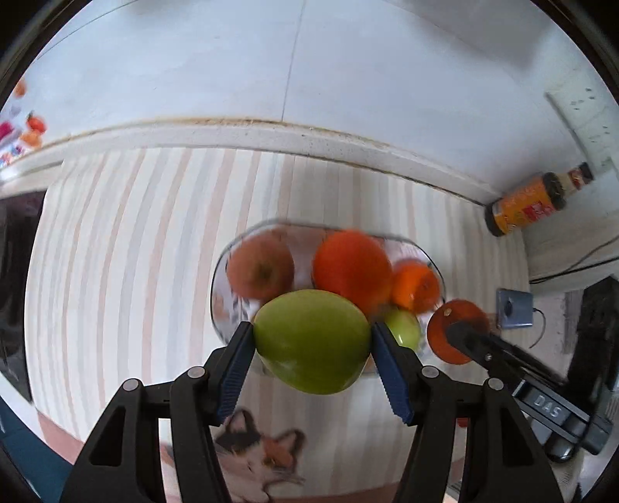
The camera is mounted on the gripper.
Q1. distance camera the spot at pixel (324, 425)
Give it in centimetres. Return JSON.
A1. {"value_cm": 24.4}

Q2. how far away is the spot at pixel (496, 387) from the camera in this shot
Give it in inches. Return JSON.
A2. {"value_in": 2.1}

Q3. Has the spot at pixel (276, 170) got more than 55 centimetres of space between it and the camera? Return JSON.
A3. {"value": false}

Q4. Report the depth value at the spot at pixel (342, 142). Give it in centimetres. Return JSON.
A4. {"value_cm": 28.6}

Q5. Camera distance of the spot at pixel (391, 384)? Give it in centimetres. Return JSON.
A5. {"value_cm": 7.6}

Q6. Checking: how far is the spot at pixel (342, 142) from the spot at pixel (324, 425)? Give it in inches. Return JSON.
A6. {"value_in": 14.4}

